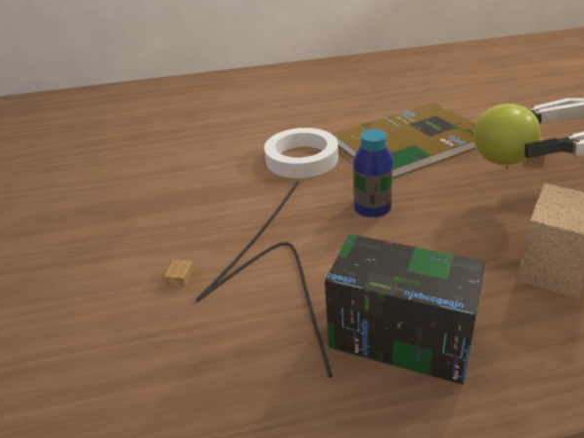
1. I'm trying to tell which is farther from the camera, the book near <416, 137> or the bottle near <373, 175>.
the book
2. From the viewpoint of this shot, is the box near <561, 240> under 30 cm away?
no
3. what depth is the spot at <403, 156> at
69.4 cm
4. Estimate depth: the spot at <377, 203>.
59.9 cm
5. Taking the spot at <362, 141> as the closer one, how much farther is the spot at <348, 2>?
46.0 cm
6. How long would a straight line from the book near <416, 137> to the box near <561, 240> be?
32.3 cm
7. what depth is the spot at <246, 7> at
100.3 cm
